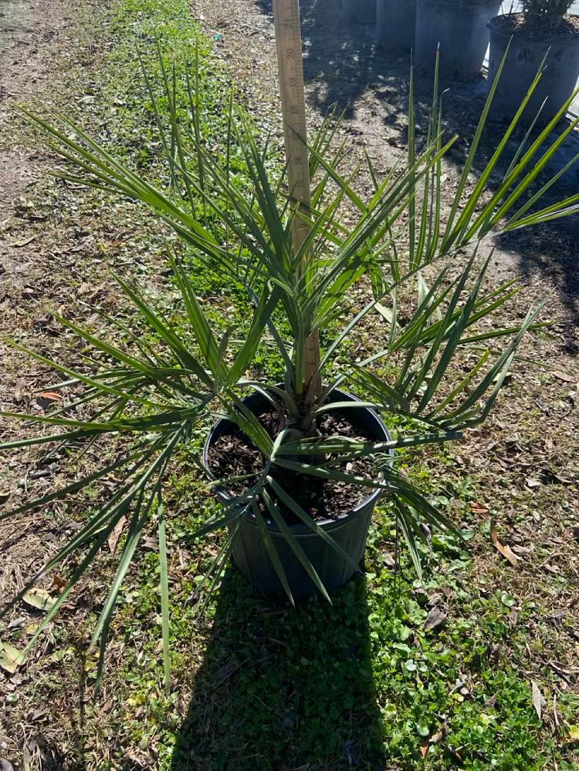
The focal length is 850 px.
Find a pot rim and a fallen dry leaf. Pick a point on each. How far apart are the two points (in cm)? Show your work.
Pot rim: at (319, 522), depth ≈ 118.3 cm
Fallen dry leaf: at (502, 547), depth ≈ 146.4 cm
Gap in the image plane ≈ 33.8 cm
Depth gap = 146.4 − 118.3 = 28.1 cm
Straight-line distance = √(gap in the image plane² + depth gap²) = √(33.8² + 28.1²) = 44.0 cm
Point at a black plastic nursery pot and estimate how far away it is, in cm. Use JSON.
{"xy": [306, 538], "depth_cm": 121.0}
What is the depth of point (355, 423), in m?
1.378
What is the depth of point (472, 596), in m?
1.393
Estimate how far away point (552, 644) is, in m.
1.329
